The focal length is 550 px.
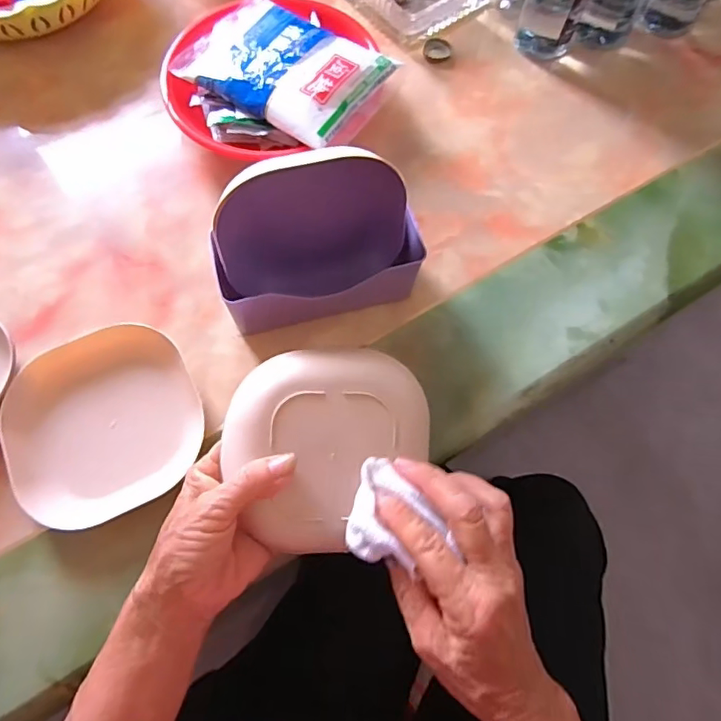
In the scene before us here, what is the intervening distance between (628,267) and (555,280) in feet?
0.201

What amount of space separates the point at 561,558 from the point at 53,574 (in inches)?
16.72

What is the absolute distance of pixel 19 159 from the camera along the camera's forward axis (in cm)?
46.3

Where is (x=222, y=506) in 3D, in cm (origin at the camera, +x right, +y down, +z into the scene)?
(-7.9, 8.1, 30.9)

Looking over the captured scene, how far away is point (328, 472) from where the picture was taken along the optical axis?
33.7 cm

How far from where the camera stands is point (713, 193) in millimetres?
485

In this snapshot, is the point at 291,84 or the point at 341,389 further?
the point at 291,84

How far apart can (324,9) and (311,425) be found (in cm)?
41.1

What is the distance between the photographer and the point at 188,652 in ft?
1.042

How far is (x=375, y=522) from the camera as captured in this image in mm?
315

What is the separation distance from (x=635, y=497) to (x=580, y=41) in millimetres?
584

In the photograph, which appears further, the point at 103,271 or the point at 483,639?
the point at 103,271

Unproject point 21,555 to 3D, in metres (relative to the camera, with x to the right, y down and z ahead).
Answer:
(-0.225, 0.127, 0.353)

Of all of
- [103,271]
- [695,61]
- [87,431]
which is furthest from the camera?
[695,61]

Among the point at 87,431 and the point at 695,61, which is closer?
the point at 87,431

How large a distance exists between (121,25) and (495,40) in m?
0.380

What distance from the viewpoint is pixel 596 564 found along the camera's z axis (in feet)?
1.671

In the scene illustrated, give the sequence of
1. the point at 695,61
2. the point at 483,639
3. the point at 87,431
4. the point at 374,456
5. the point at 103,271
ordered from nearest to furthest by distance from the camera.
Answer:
the point at 483,639 < the point at 374,456 < the point at 87,431 < the point at 103,271 < the point at 695,61

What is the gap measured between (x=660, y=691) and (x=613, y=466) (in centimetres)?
28.1

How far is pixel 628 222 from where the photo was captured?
469 mm

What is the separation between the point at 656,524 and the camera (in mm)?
790

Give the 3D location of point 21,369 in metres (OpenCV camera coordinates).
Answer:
(-0.242, 0.006, 0.372)

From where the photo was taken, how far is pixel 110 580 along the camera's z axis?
341 mm
